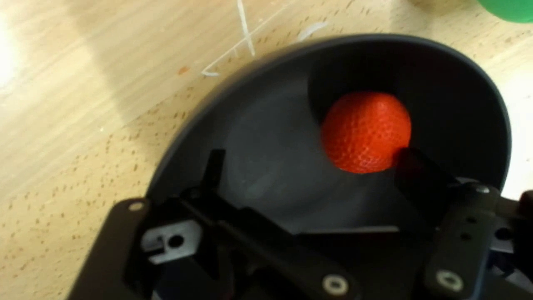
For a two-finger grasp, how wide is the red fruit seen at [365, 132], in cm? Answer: About 4.5 cm, judging by the image.
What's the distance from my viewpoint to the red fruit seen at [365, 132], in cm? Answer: About 15.1 cm.
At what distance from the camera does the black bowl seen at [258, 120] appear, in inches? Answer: 6.8 in, roughly.
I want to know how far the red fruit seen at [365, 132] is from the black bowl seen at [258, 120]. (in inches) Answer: Roughly 2.3 in in a straight line.
